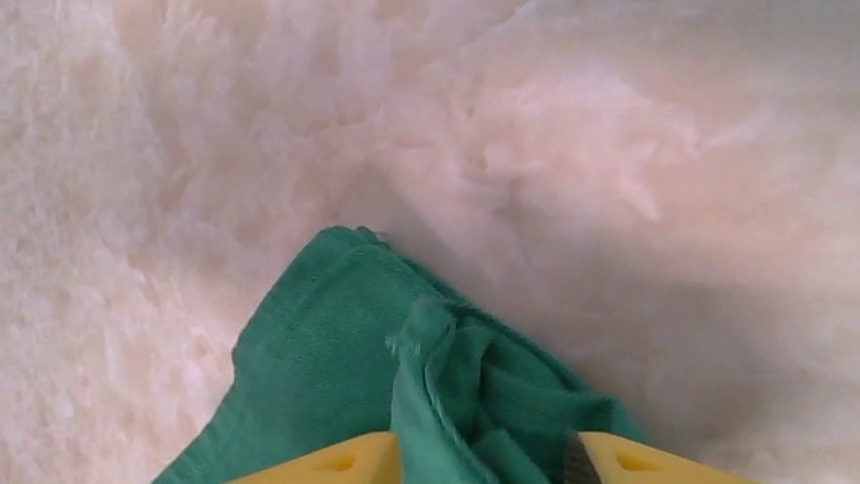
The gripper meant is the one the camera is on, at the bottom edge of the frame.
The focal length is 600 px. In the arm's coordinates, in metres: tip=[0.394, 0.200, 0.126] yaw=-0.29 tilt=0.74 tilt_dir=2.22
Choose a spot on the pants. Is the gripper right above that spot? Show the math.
Pants: at (327, 368)
Going straight down, the gripper lands at: (701, 336)
Offset right in the image ≈ -0.146 m
Offset up in the image ≈ -0.027 m
Image right, in the arm's axes = (cos(yaw), sin(yaw)) = (cos(-0.29), sin(-0.29)) = (0.958, -0.286)
Image up, in the arm's axes = (-sin(yaw), cos(yaw)) = (0.286, 0.958)
Move = offset right × image right + offset up × image up = -0.146 × (0.958, -0.286) + (-0.027) × (0.286, 0.958) = (-0.148, 0.016) m
New position = tip + move = (0.394, 0.200) + (-0.148, 0.016) = (0.246, 0.216) m
Distance to move = √((-0.148)² + 0.016²) = 0.149 m
Lined up (within 0.02 m)? 0.149 ≥ 0.02, so no
